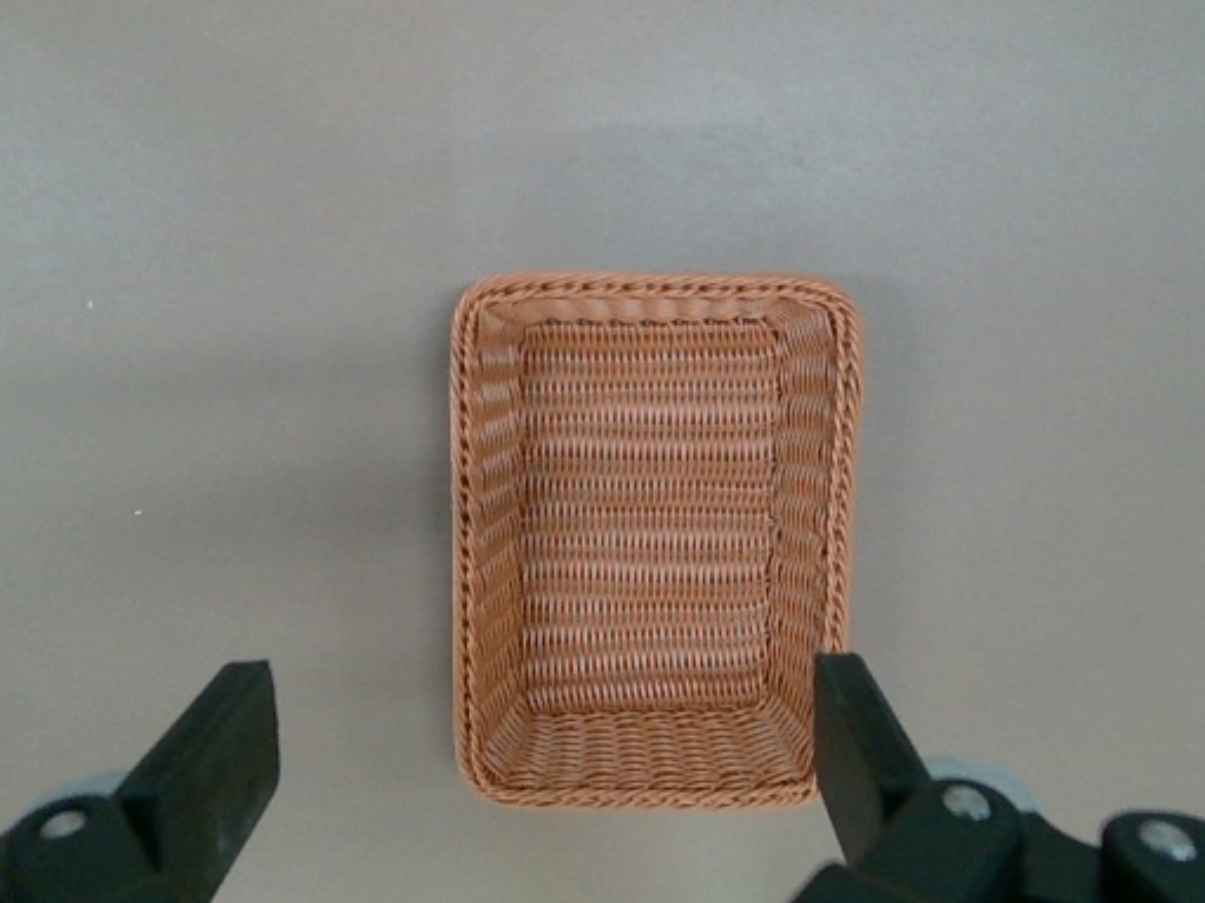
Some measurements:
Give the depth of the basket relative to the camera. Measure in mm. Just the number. 604
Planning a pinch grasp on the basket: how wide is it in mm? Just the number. 242
